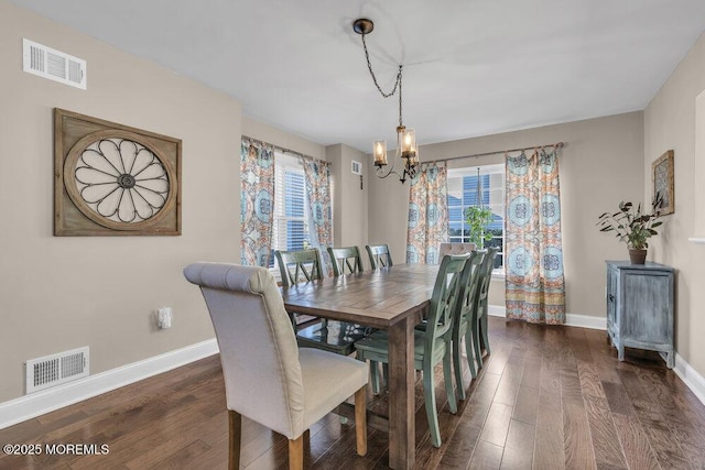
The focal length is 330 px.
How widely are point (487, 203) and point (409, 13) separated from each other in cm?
317

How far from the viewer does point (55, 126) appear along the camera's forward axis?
7.05 feet

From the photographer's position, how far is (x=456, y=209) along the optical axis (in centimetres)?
485

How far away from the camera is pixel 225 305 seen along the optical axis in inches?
51.0

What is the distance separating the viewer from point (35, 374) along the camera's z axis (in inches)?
81.1

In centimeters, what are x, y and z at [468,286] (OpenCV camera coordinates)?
(78, 35, 219)

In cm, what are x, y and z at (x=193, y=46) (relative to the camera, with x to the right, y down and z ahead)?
(-118, -140, 242)

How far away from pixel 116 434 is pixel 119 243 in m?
1.31

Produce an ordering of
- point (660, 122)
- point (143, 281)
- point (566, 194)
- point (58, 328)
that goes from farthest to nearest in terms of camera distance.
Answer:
point (566, 194) → point (660, 122) → point (143, 281) → point (58, 328)

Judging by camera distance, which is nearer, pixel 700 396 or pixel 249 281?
pixel 249 281

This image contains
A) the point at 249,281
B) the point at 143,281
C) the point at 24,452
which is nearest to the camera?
the point at 249,281

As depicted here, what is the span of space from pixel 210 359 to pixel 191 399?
30.3 inches

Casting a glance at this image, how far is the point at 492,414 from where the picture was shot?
6.76 feet

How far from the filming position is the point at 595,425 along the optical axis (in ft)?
6.33

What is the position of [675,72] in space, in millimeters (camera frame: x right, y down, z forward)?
(2710, -1367, 2736)

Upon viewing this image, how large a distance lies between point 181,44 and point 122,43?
42cm

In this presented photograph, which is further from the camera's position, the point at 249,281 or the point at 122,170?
the point at 122,170

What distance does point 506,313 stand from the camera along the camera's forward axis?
4.26m

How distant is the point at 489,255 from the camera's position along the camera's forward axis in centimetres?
276

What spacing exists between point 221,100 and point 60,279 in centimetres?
204

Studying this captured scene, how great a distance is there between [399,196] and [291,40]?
3254 millimetres

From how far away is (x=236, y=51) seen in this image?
8.13ft

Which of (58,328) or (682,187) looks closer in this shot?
(58,328)
